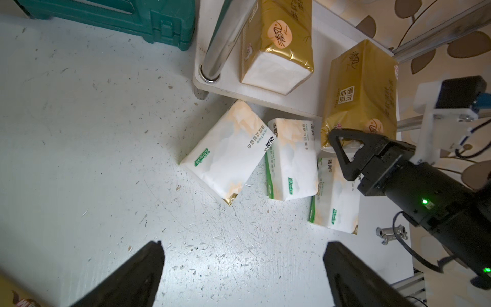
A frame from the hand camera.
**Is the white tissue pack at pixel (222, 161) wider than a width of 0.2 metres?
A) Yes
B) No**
B

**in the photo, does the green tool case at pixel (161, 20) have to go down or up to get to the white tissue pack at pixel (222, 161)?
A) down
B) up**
A

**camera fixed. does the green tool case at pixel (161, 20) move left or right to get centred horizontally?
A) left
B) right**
B

